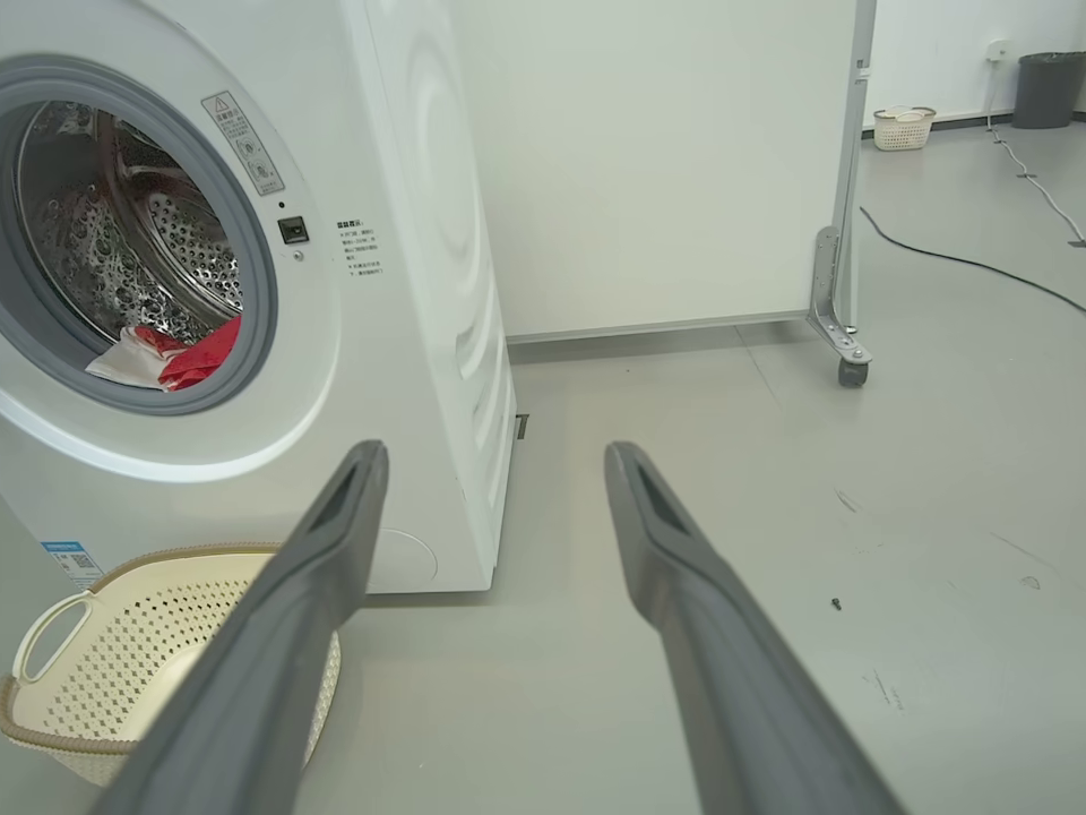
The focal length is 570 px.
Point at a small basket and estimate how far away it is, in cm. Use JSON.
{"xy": [74, 711], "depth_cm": 56.6}
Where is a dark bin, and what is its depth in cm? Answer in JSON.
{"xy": [1049, 71], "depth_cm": 204.8}
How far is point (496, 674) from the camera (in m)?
0.625
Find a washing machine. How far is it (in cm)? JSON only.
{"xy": [63, 171], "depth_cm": 64.6}
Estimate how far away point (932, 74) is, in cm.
224.4
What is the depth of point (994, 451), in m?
0.774
